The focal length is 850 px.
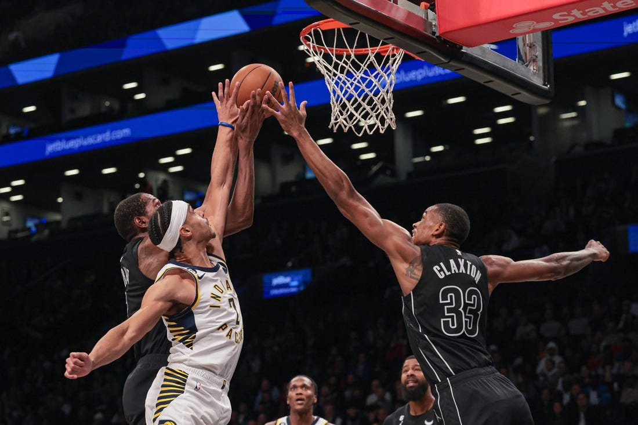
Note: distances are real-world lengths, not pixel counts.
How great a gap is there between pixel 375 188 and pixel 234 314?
1801 cm

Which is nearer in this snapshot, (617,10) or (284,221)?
(617,10)

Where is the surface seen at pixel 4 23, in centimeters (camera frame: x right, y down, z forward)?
(-1147, -689, 3103)

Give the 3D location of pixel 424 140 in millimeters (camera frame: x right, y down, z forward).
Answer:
(3218, -2204, 25875)

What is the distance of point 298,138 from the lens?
5.04 m

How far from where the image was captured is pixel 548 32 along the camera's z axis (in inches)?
209

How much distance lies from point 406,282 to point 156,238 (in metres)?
1.39

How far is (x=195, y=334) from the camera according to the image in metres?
4.24

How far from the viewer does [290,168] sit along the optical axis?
88.9ft

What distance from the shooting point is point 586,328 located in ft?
42.7

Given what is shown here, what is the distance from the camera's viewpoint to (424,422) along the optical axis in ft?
21.1

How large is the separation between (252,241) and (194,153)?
640 cm

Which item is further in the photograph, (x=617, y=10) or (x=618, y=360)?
(x=618, y=360)

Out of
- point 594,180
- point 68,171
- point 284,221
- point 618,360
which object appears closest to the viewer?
point 618,360

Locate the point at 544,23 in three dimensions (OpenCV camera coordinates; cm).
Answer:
(123, -103, 462)

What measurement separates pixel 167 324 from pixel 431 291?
4.70ft

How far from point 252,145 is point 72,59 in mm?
22546

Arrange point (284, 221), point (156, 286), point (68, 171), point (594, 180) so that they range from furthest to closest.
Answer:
point (68, 171)
point (284, 221)
point (594, 180)
point (156, 286)

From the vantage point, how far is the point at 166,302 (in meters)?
4.10

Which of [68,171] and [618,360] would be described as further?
[68,171]

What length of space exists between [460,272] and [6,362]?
1813 cm

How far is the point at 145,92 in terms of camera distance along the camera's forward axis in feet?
89.6

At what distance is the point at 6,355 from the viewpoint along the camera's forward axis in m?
20.8
